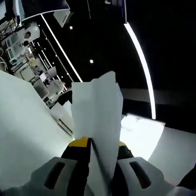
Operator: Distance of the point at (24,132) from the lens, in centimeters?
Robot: About 14.0 centimeters.
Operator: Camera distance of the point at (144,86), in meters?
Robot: About 2.366 meters.
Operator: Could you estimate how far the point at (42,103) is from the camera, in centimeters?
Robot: About 77.9 centimeters.
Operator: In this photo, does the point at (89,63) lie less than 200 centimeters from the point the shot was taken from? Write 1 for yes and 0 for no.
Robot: 0
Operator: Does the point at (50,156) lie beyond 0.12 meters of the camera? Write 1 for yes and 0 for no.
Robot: 1
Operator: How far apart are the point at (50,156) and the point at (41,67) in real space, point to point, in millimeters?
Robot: About 7238 millimeters.
